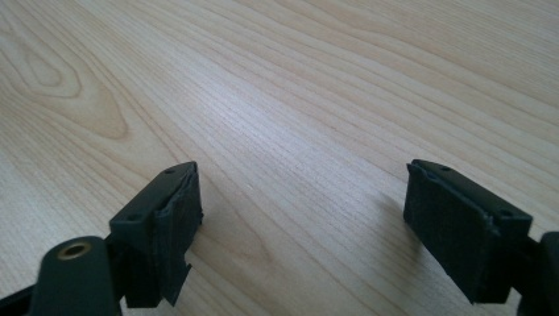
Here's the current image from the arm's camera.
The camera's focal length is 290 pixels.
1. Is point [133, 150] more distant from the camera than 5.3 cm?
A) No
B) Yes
B)
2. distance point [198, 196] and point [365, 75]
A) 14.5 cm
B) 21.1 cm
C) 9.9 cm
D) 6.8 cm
C)
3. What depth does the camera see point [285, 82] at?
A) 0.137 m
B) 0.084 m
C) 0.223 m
A)
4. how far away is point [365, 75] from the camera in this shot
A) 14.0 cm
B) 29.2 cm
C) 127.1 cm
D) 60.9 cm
A)
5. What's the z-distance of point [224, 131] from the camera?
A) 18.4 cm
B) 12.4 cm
B)
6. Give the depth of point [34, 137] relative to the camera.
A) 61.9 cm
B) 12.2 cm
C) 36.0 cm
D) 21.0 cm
B)
